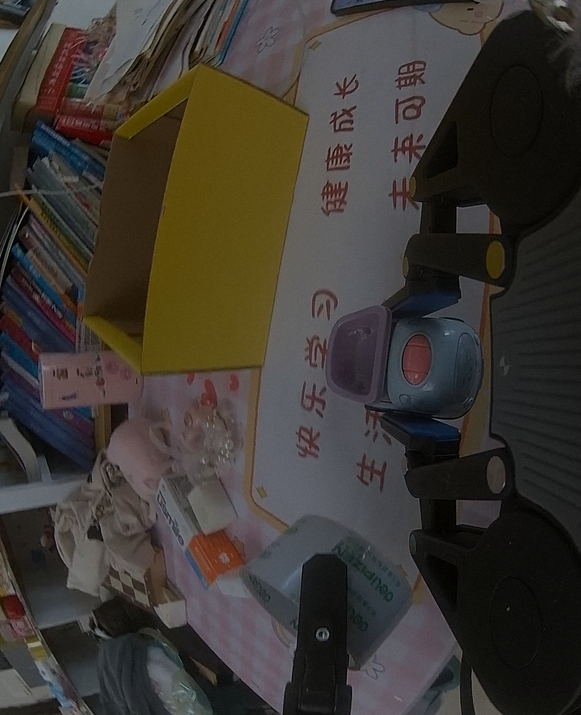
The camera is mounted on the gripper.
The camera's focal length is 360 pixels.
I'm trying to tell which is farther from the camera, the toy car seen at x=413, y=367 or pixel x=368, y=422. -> pixel x=368, y=422
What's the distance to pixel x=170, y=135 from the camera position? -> roughly 35.3cm
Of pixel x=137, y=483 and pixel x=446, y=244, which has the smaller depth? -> pixel x=446, y=244
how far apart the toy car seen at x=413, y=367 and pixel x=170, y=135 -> roughly 39.7cm
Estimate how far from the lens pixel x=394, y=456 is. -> roughly 23.7cm
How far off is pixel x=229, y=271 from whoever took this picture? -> roughly 27.6cm
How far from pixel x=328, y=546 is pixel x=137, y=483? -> roughly 38.9cm
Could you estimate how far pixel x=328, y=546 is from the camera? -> roughly 13.8cm
